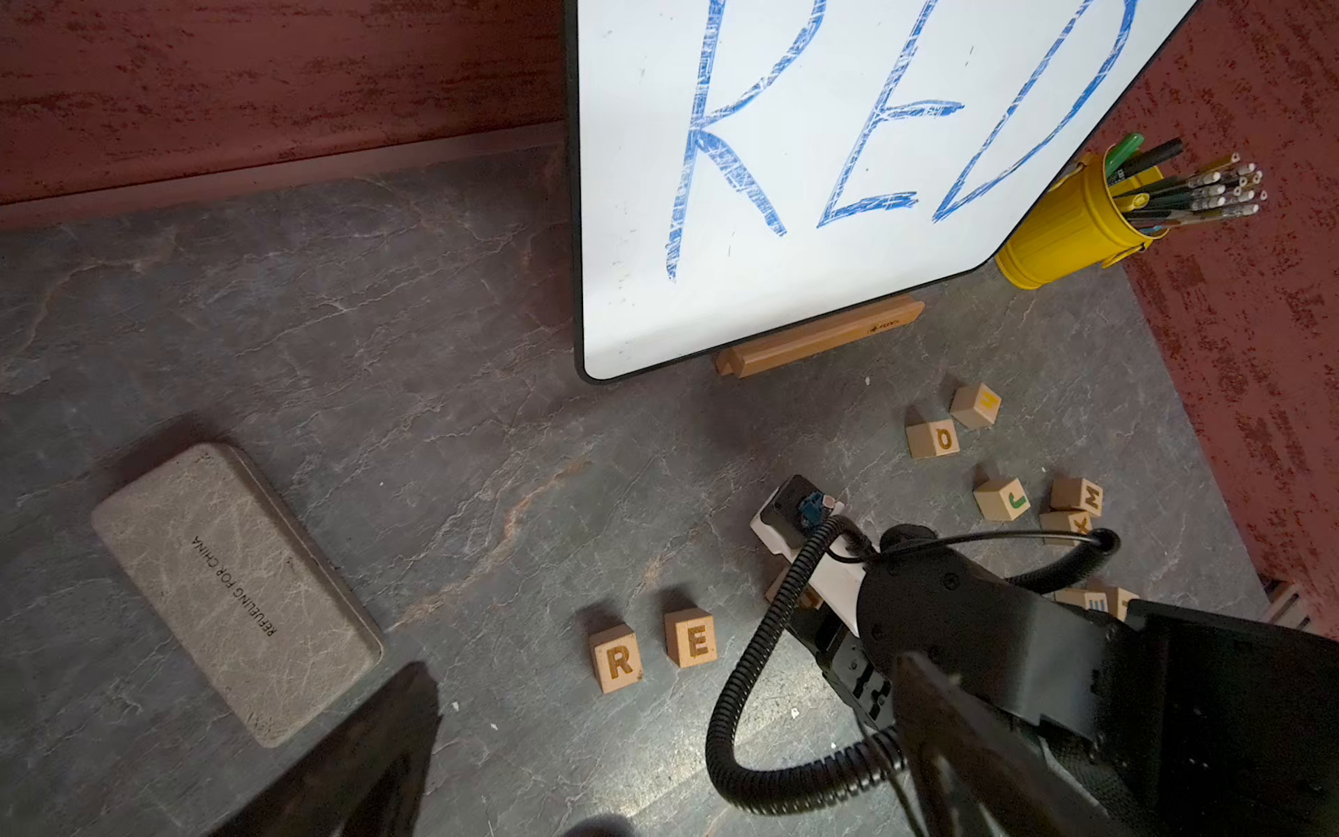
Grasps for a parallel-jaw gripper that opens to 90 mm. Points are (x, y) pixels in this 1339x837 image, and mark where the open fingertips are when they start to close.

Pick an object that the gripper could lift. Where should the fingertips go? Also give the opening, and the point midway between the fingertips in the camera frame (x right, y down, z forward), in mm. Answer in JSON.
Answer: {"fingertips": [[651, 640], [716, 626]], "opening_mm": 53, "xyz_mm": [16, 157, 362]}

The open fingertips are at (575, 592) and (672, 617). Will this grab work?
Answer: No

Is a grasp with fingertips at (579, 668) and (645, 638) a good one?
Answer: Yes

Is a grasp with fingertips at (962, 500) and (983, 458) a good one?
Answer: No

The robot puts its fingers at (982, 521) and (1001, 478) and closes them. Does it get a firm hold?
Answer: Yes

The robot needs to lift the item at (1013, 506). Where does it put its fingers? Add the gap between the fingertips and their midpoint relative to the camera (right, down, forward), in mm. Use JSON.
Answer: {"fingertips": [[977, 460], [999, 542]], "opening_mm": 78, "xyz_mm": [325, 80, 471]}

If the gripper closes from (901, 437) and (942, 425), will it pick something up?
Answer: Yes

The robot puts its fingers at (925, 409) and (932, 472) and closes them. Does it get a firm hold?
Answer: Yes

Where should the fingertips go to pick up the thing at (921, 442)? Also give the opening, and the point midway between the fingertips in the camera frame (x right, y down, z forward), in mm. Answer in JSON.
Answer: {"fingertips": [[916, 417], [928, 464]], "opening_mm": 44, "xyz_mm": [252, 23, 460]}

